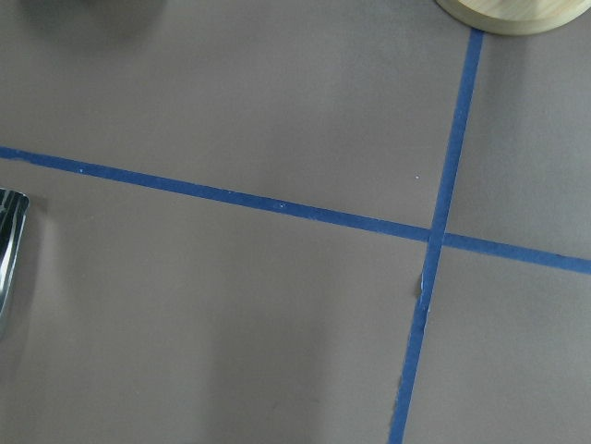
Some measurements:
1. Can you tell how far the spot at pixel (x=216, y=310) is from the camera?
(1) 63 centimeters
(2) 33 centimeters
2
2. Work out how far the spot at pixel (x=104, y=173) is from the camera's viewpoint.
(1) 51 centimeters
(2) 35 centimeters
2
3. Range to the spot at pixel (x=210, y=209)?
(1) 51 centimeters
(2) 34 centimeters
2
4. What depth does the camera see the spot at pixel (x=45, y=390) at?
(1) 18 centimeters
(2) 35 centimeters
(3) 9 centimeters
2
